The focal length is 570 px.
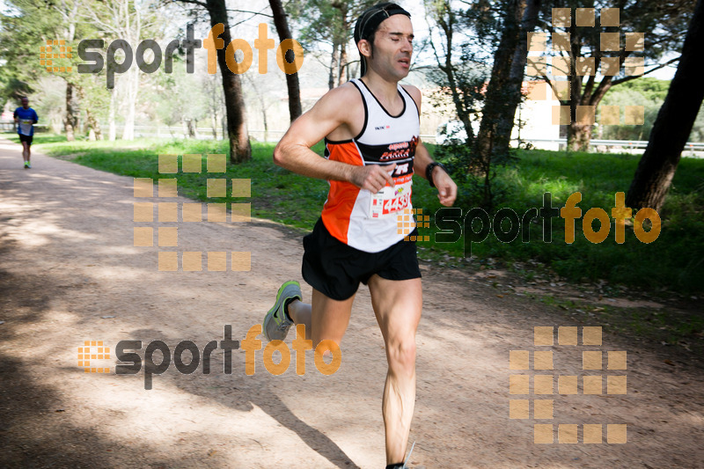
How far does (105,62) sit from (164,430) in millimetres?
41003

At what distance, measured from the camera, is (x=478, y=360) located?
15.5 feet

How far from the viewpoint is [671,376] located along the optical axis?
4680 mm

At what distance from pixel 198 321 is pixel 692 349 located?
15.0 ft

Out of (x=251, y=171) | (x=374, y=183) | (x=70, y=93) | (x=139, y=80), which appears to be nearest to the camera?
(x=374, y=183)

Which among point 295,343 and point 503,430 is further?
point 295,343

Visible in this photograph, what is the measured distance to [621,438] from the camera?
11.8 feet

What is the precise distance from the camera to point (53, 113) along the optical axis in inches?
2803

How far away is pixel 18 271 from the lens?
251 inches

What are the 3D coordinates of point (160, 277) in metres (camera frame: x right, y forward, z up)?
(-2.18, 6.48, -0.49)

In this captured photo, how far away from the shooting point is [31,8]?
37.1 m

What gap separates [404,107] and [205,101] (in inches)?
2809

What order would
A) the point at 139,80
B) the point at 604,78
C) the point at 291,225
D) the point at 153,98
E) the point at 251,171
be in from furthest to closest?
the point at 153,98
the point at 139,80
the point at 604,78
the point at 251,171
the point at 291,225

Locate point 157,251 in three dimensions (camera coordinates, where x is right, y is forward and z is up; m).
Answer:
(-2.58, 7.54, -0.22)

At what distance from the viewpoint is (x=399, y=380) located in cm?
287

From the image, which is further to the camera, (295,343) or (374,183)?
(295,343)

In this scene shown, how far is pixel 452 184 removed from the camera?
3.06 meters

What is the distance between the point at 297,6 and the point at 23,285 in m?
22.6

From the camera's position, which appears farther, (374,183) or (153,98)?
(153,98)

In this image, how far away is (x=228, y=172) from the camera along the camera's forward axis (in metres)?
15.9

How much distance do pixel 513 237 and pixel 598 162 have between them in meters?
7.51

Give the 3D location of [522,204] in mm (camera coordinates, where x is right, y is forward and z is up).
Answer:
(3090, 10312, 543)

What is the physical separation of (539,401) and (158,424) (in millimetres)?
2557
